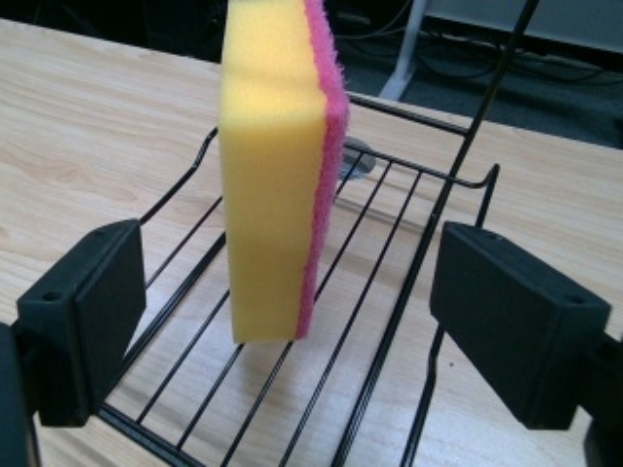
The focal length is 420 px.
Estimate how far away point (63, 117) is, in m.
0.345
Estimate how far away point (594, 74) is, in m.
1.556
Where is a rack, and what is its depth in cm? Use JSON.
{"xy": [291, 390], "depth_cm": 19.7}
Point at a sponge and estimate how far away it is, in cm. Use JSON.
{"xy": [285, 102], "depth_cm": 9.6}
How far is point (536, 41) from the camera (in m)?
1.545
